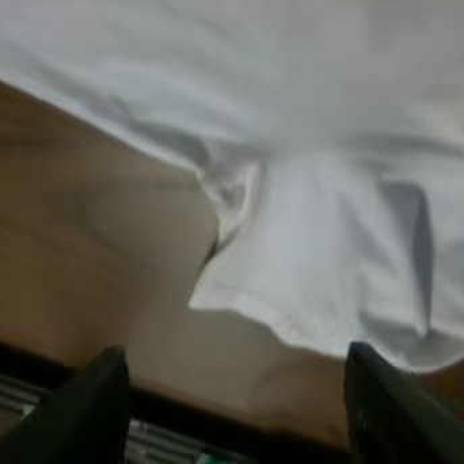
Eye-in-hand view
**Question:** lateral delta fingertips to the white cloth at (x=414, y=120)
Round it.
**Answer:** right: 7 centimeters

**Question:** up or down, end-effector frame, gripper line to the white cloth, how far
Round it.
**Answer:** up: 3 centimeters

